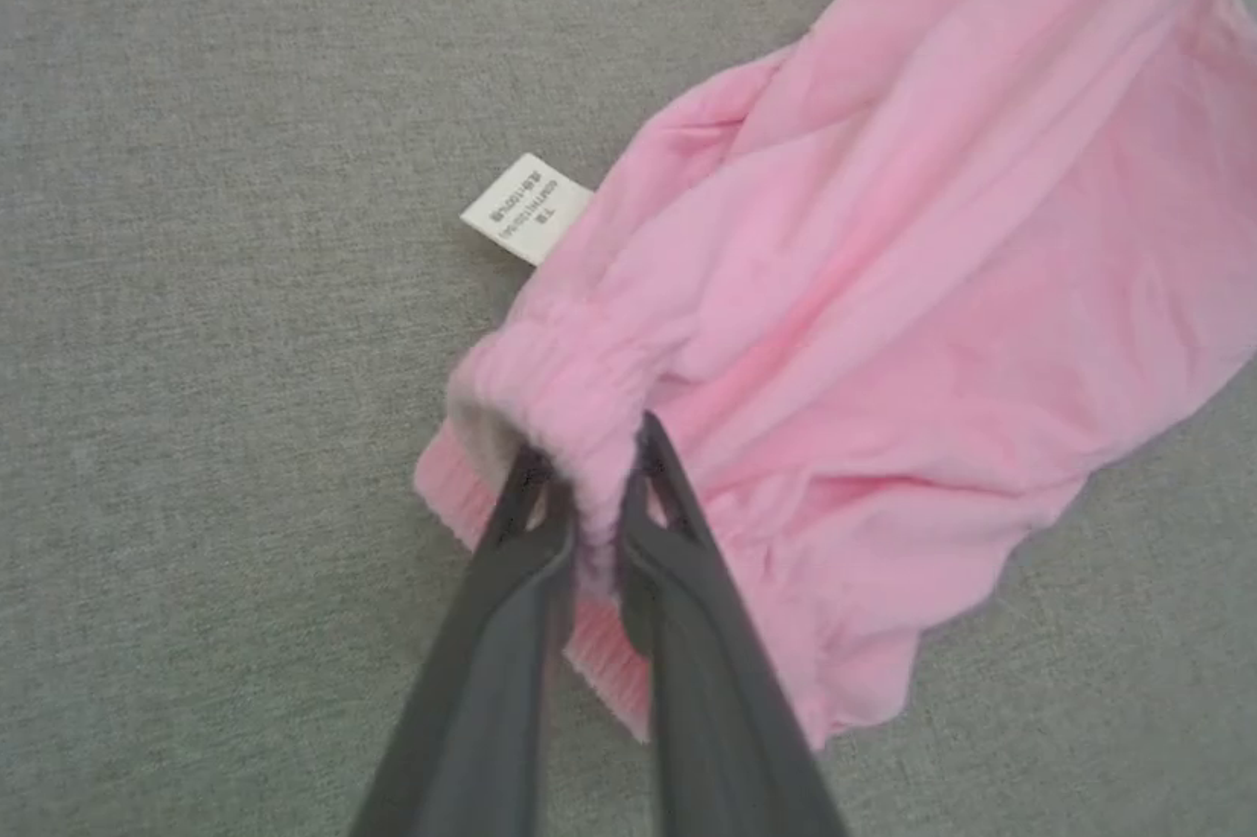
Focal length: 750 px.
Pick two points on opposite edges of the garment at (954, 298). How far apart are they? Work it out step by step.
Actual size ≈ 14.5 cm
Edges: (727, 71), (1114, 457)
Apparent size = √((1114 - 727)² + (457 - 71)²) = 547 px
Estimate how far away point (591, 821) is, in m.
0.149
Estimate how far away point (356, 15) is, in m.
0.207
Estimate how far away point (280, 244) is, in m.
0.176
